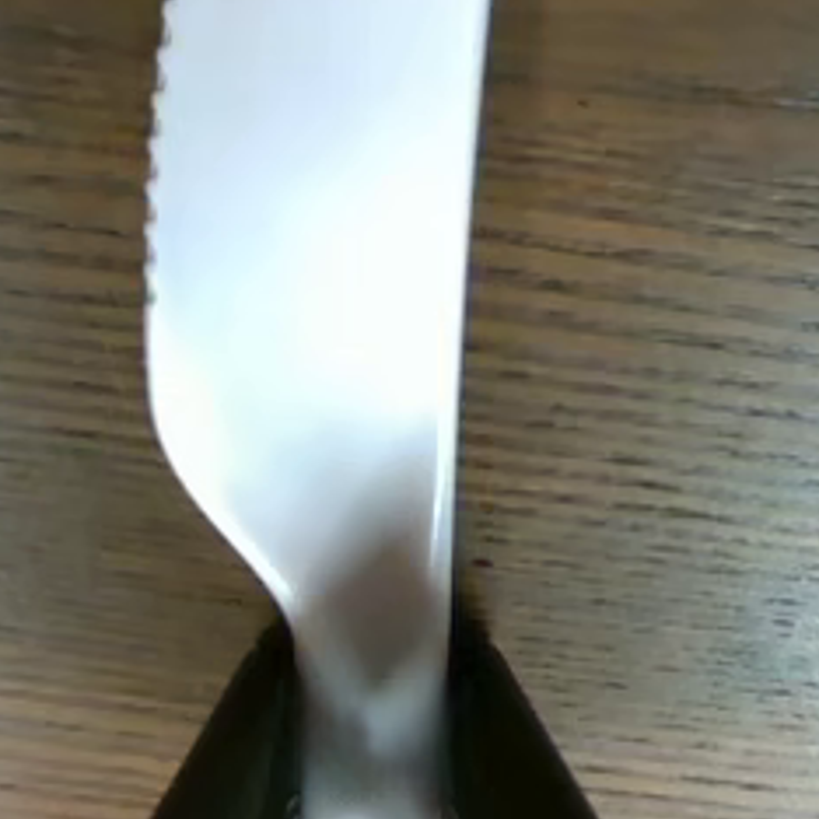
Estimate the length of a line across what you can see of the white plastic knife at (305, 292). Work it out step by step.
Actual span ≈ 2.2 cm
Endpoints: (150, 282), (465, 304)
Apparent span = √((465 - 150)² + (304 - 282)²) = 316 px
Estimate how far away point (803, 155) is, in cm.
7.6
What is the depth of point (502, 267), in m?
0.080
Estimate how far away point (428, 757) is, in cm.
9.4
